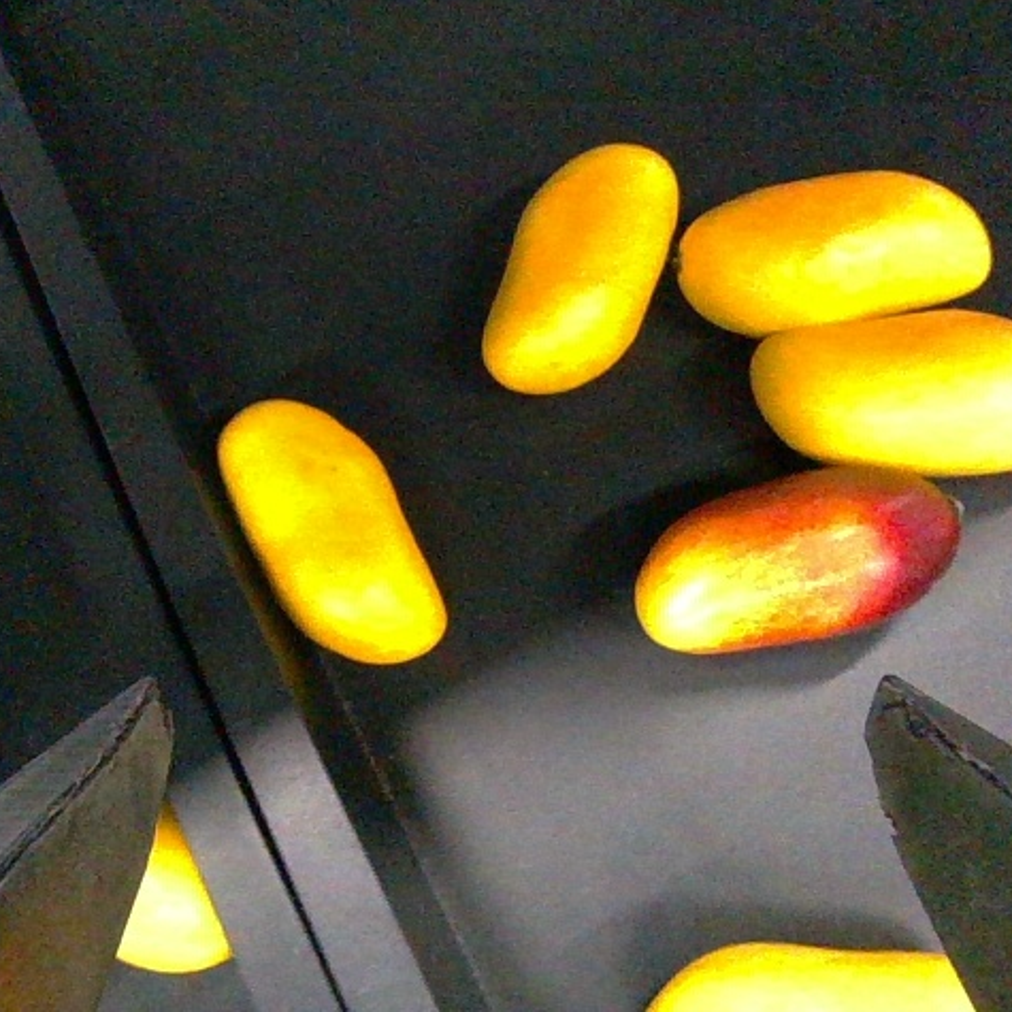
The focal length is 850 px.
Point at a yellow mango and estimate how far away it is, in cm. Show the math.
Location: (329, 529)
Edge pixels: (271, 400), (386, 664)
Span in pixels = sqrt((386 - 271)**2 + (664 - 400)**2) = 288 px
Physical span ~ 11.7 cm
Distance from the camera = focal length * physical span / span in pixels = 850 * 11.7 / 288 = 34.5 cm
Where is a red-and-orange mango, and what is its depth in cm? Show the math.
Location: (797, 557)
Edge pixels: (635, 600), (960, 519)
Span in pixels = sqrt((960 - 635)**2 + (600 - 519)**2) = 335 px
Physical span ~ 11.8 cm
Distance from the camera = focal length * physical span / span in pixels = 850 * 11.8 / 335 = 29.9 cm
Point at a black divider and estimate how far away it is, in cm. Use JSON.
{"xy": [113, 416], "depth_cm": 34.3}
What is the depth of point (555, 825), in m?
0.327
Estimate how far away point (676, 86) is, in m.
0.413
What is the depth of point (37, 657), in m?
0.378
